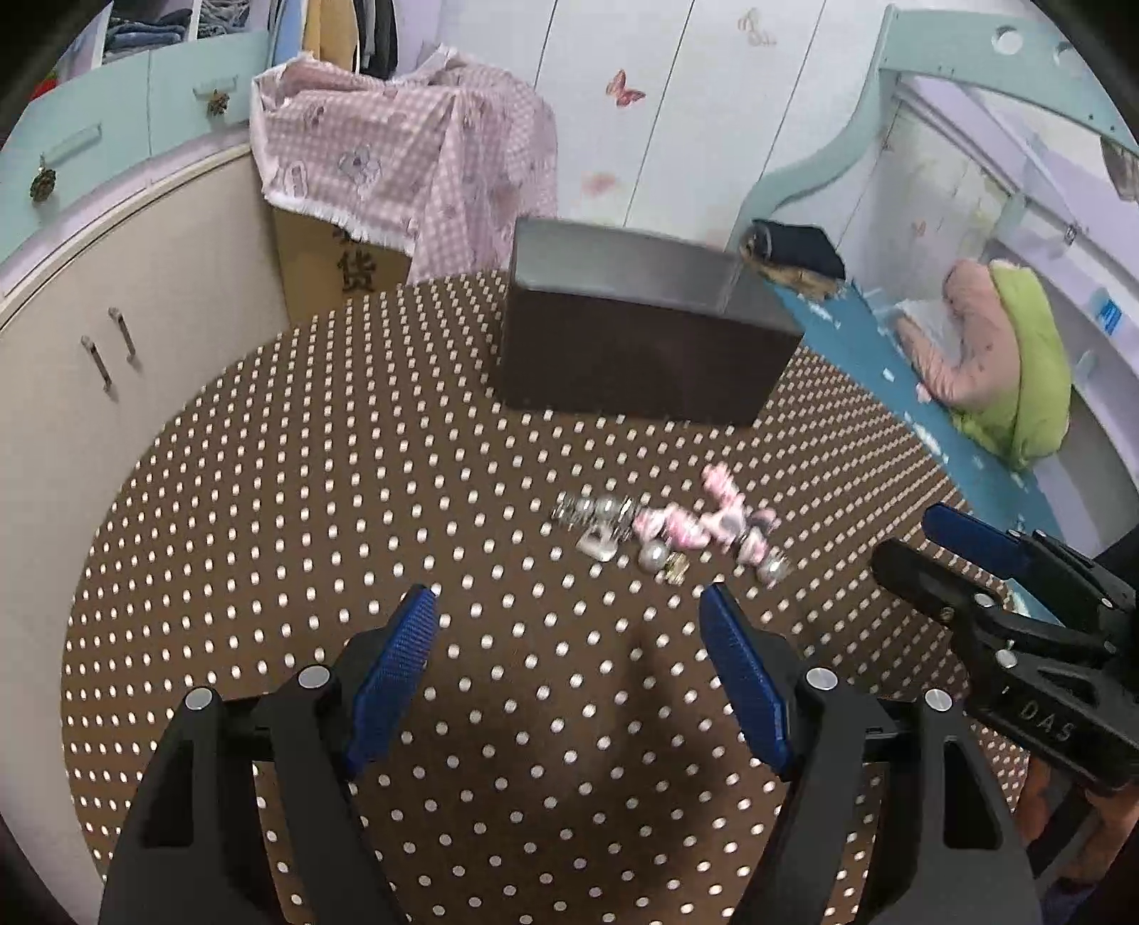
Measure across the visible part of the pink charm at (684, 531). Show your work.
True size ≈ 2.1 cm
Endpoints: (667, 514), (701, 548)
Apparent size = sqrt((701 - 667)^2 + (548 - 514)^2) = 48 px
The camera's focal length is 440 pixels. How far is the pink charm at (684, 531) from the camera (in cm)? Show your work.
Distance = focal length * true size / apparent size = 440 * 2.1 / 48 = 19.2 cm
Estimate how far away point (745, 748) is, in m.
0.128
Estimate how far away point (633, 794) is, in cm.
11.5
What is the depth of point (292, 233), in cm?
70.7
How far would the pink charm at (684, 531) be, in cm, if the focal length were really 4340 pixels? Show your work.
Distance = focal length * true size / apparent size = 4340 * 2.1 / 48 = 189.9 cm
